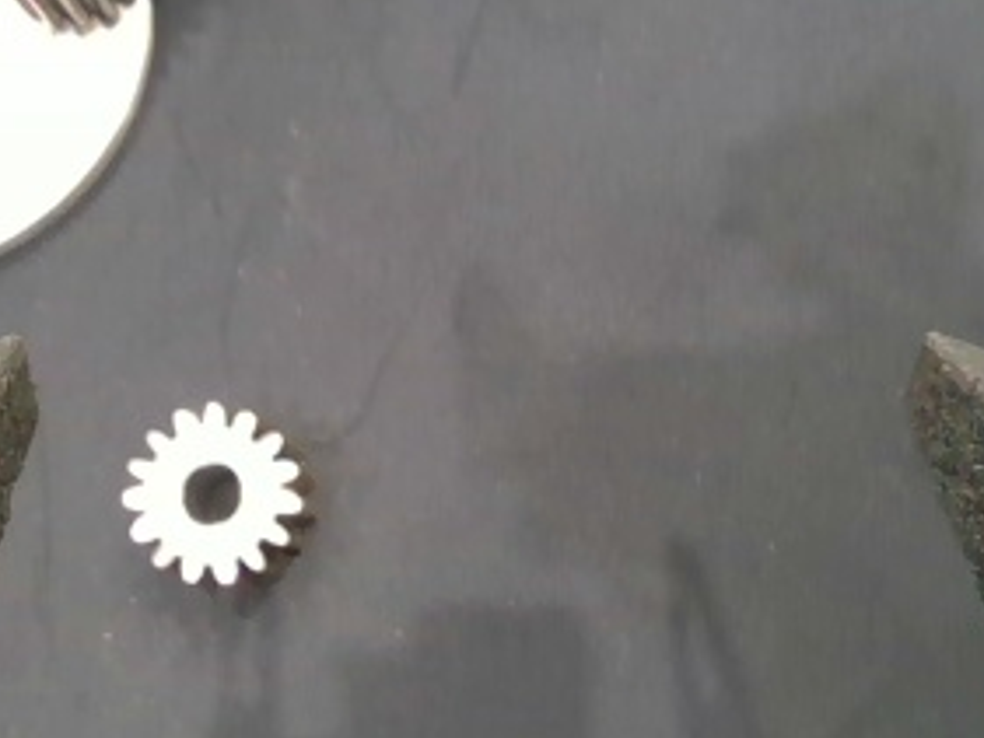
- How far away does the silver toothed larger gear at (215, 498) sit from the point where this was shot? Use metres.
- About 0.274 metres.
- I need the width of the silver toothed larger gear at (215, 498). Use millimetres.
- About 41 millimetres.
